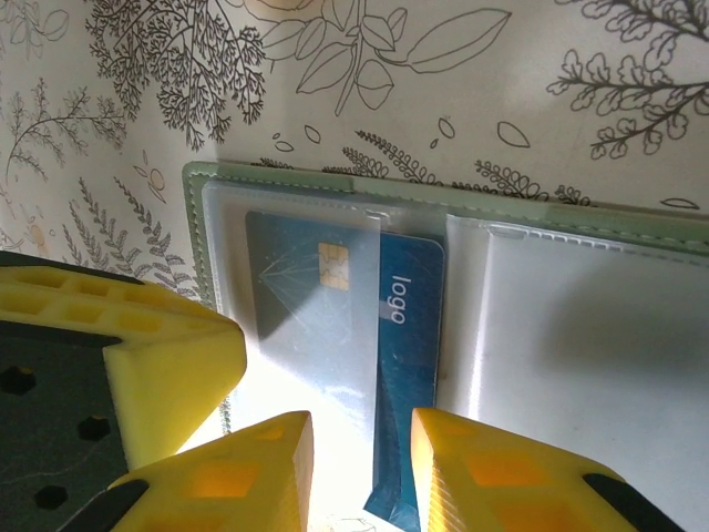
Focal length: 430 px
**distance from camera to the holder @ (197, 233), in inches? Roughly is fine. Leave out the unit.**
6

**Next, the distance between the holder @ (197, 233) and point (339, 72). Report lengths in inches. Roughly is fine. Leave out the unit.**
3

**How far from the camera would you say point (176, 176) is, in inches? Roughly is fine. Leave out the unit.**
6

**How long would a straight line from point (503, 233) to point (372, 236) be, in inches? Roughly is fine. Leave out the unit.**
1

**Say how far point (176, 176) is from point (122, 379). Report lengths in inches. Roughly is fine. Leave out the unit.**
3

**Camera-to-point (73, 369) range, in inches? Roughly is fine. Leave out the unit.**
3

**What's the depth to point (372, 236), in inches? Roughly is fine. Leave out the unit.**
4

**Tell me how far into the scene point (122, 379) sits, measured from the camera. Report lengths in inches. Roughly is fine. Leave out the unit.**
4

